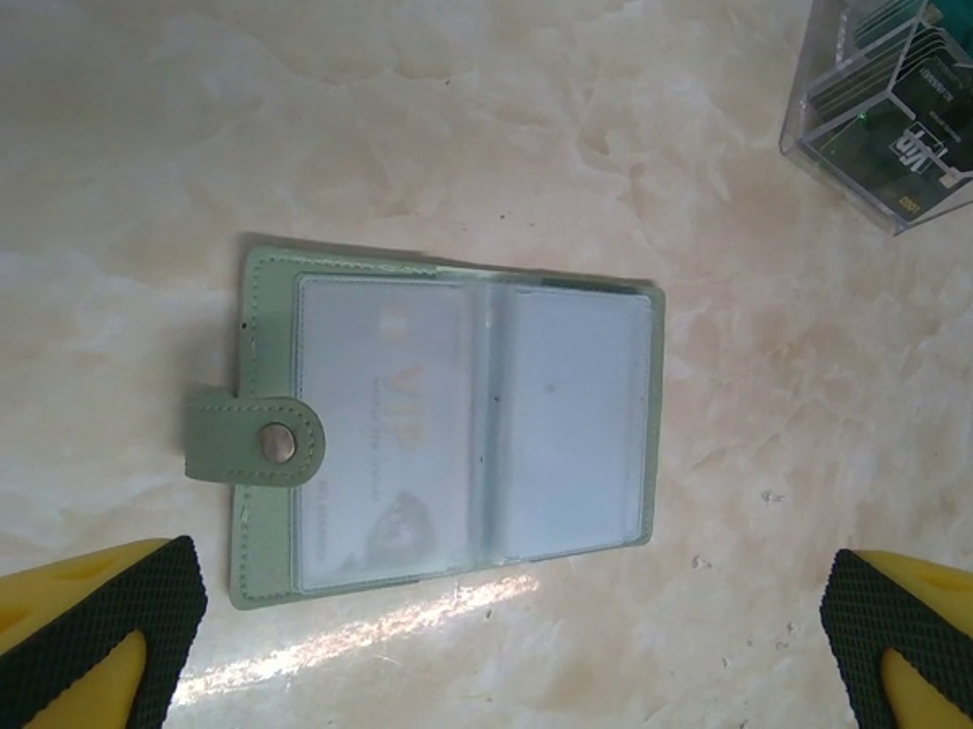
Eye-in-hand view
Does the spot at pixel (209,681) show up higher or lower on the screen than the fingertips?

Lower.

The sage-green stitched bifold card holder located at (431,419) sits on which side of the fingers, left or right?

Left.

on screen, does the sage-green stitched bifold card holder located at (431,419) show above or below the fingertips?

Above.

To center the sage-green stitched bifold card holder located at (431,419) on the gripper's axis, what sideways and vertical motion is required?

Left by 2.7 cm / down by 4.1 cm.

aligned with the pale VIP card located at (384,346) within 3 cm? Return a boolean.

False

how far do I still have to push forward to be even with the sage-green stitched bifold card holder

10.6 cm.

